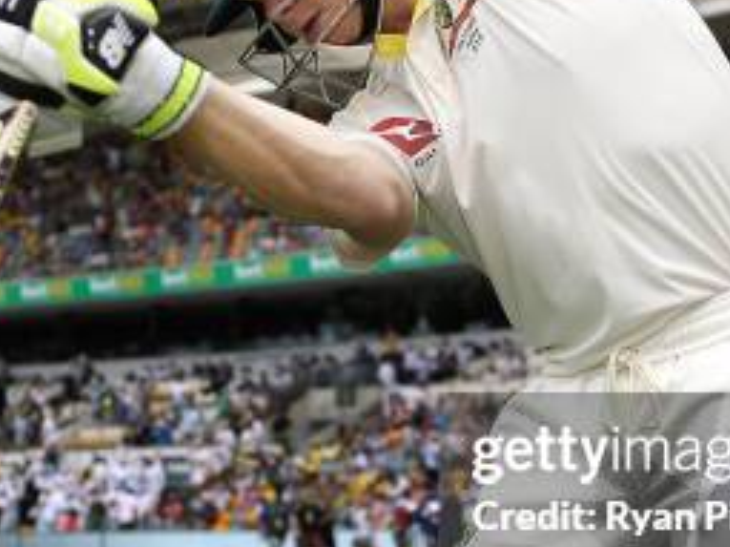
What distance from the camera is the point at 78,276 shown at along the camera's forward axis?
3388 cm

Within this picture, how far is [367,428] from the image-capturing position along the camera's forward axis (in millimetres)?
27416

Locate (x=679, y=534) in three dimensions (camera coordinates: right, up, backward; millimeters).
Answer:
(513, -426, -2507)

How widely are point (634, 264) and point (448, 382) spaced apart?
26.1 meters

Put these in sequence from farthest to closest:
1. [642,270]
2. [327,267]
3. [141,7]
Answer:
[327,267], [642,270], [141,7]

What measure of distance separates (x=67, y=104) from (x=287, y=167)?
0.41 metres

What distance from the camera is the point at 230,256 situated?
32.1m

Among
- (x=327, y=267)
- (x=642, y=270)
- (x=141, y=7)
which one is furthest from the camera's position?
(x=327, y=267)

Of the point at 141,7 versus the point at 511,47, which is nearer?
the point at 141,7

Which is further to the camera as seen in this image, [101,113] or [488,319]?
[488,319]

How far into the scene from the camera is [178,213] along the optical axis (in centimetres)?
3484

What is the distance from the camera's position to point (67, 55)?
196 centimetres

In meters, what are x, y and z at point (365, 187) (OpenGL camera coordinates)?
(0.00, 0.14, -2.46)

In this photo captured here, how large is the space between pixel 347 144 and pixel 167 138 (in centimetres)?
41

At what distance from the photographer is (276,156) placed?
2.30 metres

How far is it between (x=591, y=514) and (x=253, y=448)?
25242mm

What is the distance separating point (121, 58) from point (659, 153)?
94cm

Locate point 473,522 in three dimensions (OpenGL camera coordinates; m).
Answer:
(0.20, -0.45, -2.77)

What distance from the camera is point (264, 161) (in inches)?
90.0

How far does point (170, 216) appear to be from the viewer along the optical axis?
114 feet

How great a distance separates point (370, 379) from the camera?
2950 cm

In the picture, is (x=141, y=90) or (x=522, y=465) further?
(x=522, y=465)

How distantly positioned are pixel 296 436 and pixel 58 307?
9433 mm
